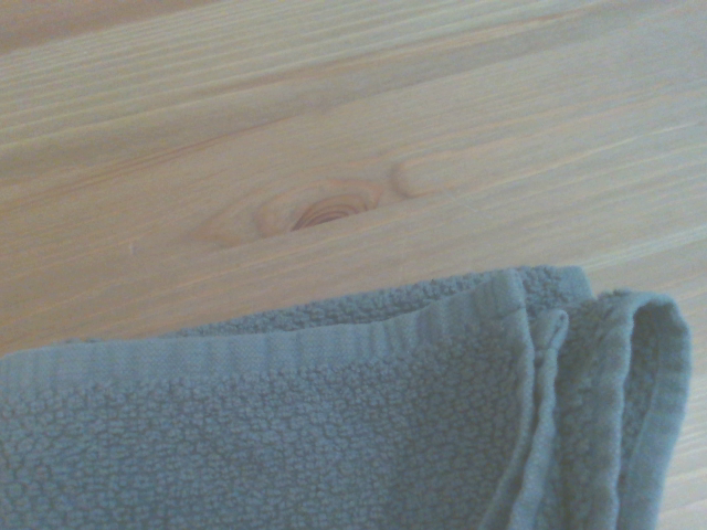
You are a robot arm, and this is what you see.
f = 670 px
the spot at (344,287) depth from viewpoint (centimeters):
24.3
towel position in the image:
(331,431)
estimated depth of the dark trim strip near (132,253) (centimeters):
Not in frame
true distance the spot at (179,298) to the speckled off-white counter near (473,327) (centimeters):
Not in view
